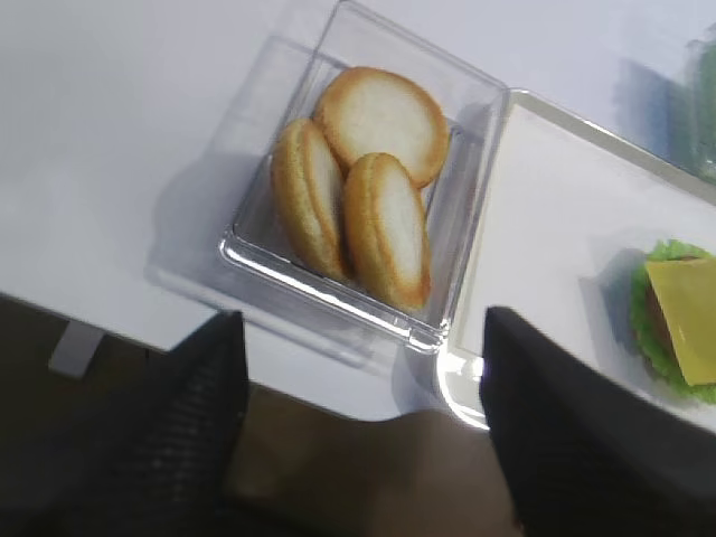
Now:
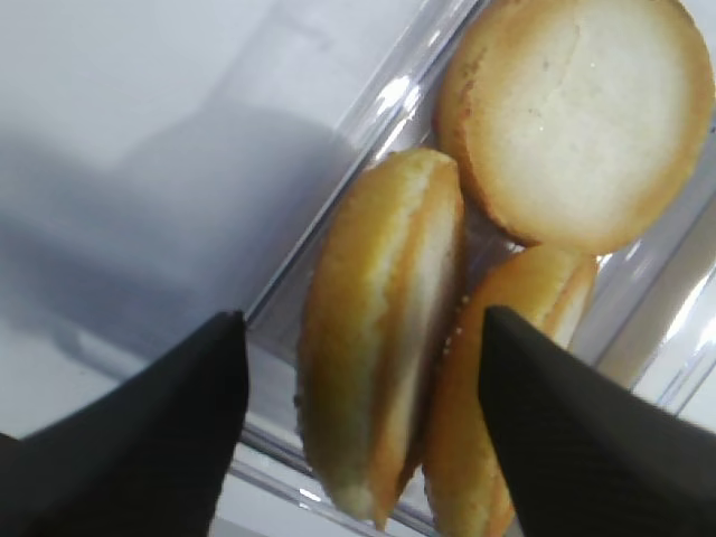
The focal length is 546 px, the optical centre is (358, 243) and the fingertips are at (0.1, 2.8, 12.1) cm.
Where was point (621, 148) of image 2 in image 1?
[406, 136]
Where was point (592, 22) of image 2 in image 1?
[369, 90]
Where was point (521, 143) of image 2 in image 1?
[356, 138]
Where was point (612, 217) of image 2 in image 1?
[416, 166]
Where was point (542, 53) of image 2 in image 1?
[350, 102]
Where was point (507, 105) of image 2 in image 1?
[342, 123]
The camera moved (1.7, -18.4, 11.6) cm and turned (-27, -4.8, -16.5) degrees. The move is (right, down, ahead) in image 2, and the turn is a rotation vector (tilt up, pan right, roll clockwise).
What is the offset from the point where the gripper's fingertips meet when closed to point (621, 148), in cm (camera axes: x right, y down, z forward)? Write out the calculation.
Same point in image 1: (406, 136)
Lens distortion: small
Corrected for the turn = (406, 136) rotated by (27, 4.8, 16.5) degrees = (549, -152)
Shift in y = -152 - 148 = -300 px
Pixels from centre = -152 - 243 = -395 px
Depth = (focal length * move down - pixels from centre * move ahead) / shift = (546 * (-18.4) - (-395) * 11.6) / (-300) = (-10046.4 - (-4582)) / (-300) = -5464.4 / (-300) = 18.2 cm
Right of the camera = (x - centre x) * depth / focal length = (621 - 358) * 18.2 / 546 = 8.8 cm
Down from the camera = (y - centre y) * depth / focal length = (148 - 243) * 18.2 / 546 = -3.2 cm
Offset = (right, down, depth) - fingertips = (8.8, -3.2, 18.2) - (0.1, 2.8, 12.1) = (8.7, -6.0, 6.1) cm
Between the fingers? no
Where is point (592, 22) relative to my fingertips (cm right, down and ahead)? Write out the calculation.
Same point in image 1: (369, 90)
Lens distortion: small
Corrected for the turn = (369, 90) rotated by (27, 4.8, 16.5) degrees = (528, -237)
Shift in y = -237 - 22 = -259 px
Pixels from centre = -237 - 243 = -480 px
Depth = (focal length * move down - pixels from centre * move ahead) / shift = (546 * (-18.4) - (-480) * 11.6) / (-259) = (-10046.4 - (-5568)) / (-259) = -4478.4 / (-259) = 17.3 cm
Right of the camera ≈ 7.3 cm
Down from the camera ≈ -6.9 cm
Offset = (right, down, depth) - fingertips = (7.3, -6.9, 17.3) - (0.1, 2.8, 12.1) = (7.2, -9.7, 5.2) cm
Between the fingers? no
